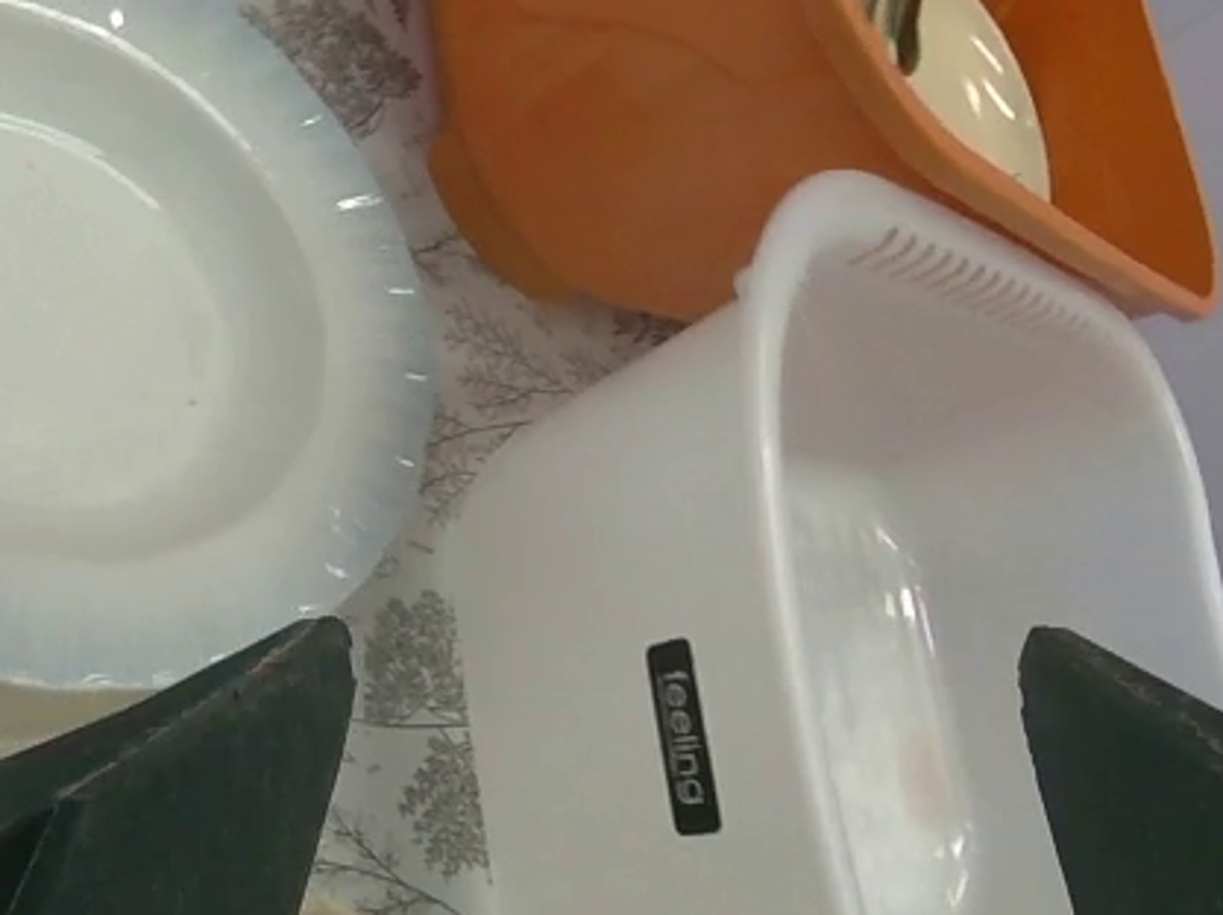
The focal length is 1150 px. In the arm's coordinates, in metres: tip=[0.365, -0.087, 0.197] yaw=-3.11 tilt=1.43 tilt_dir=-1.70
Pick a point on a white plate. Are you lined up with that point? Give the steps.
White plate: pixel (107, 329)
Where the gripper would land, going straight down: (88, 821)
Gap right in the image ≈ -0.024 m
Gap up in the image ≈ 0.116 m
Image right, in the arm's axes = (cos(yaw), sin(yaw)) = (cos(-3.11), sin(-3.11)) = (-1.000, -0.032)
Image up, in the arm's axes = (-sin(yaw), cos(yaw)) = (0.032, -1.000)
Move = gap right · image right + gap up · image up = -0.024 · (-1.000, -0.032) + 0.116 · (0.032, -1.000) = (0.028, -0.115) m
New position = tip + move = (0.365, -0.087) + (0.028, -0.115) = (0.393, -0.202) m
Distance to move = √(0.028² + (-0.115)²) = 0.118 m
Lined up (within 0.02 m)? 0.118 ≥ 0.02, so no
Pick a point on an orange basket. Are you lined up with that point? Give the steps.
Orange basket: pixel (661, 51)
Where the gripper would land, going straight down: (88, 821)
Gap right in the image ≈ 0.060 m
Gap up in the image ≈ 0.210 m
Image right, in the arm's axes = (cos(yaw), sin(yaw)) = (cos(-3.11), sin(-3.11)) = (-1.000, -0.032)
Image up, in the arm's axes = (-sin(yaw), cos(yaw)) = (0.032, -1.000)
Move = gap right · image right + gap up · image up = 0.060 · (-1.000, -0.032) + 0.210 · (0.032, -1.000) = (-0.053, -0.212) m
New position = tip + move = (0.365, -0.087) + (-0.053, -0.212) = (0.312, -0.299) m
Distance to move = √((-0.053)² + (-0.212)²) = 0.219 m
Lined up (within 0.02 m)? 0.219 ≥ 0.02, so no
